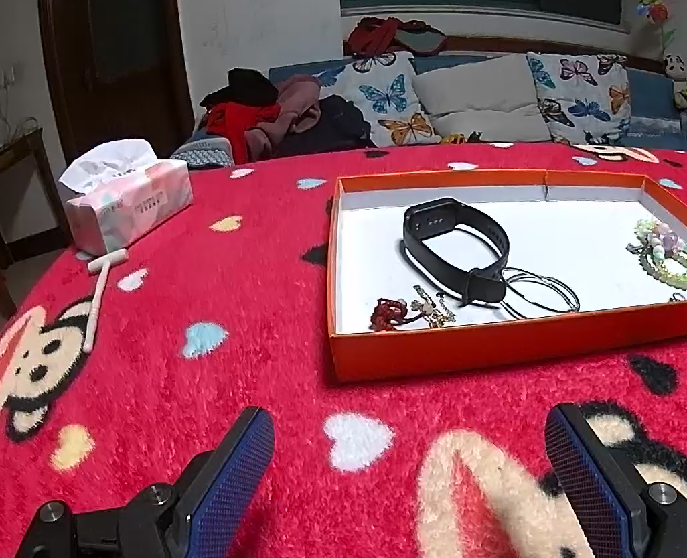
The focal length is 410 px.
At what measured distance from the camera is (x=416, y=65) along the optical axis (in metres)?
1.651

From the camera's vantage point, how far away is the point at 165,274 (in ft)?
1.008

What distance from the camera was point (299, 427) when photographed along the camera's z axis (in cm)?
17.6

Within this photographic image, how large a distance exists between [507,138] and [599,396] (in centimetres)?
167.5

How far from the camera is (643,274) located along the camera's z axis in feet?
0.764

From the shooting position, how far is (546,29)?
209.2 cm

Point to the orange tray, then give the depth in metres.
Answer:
(507, 350), 0.179 metres

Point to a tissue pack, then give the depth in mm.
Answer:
[129, 199], 348 mm

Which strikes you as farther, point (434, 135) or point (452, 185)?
point (434, 135)

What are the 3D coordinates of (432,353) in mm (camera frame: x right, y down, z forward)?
(40, 34, 180)

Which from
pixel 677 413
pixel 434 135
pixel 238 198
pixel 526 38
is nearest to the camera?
pixel 677 413

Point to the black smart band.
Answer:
(453, 247)

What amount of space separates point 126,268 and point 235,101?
4.123ft

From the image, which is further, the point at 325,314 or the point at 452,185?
the point at 452,185

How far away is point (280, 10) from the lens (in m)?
1.668

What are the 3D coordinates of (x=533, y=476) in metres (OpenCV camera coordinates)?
(0.073, 0.079, 0.137)

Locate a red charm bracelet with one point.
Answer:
[390,312]

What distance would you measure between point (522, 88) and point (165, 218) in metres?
1.777

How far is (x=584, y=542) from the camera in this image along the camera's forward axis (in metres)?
0.108

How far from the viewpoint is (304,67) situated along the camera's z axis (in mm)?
1710

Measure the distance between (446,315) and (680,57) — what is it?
2.761 meters
